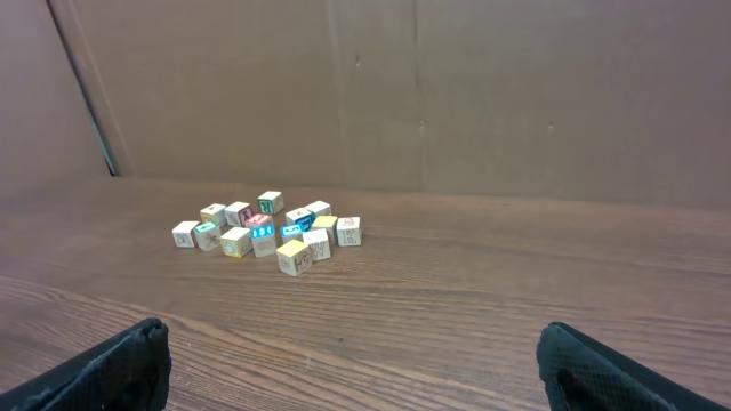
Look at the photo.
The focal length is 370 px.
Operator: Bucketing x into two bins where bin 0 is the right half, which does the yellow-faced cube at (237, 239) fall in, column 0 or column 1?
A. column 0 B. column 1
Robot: B
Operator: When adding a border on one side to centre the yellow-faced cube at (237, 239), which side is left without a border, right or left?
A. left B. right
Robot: B
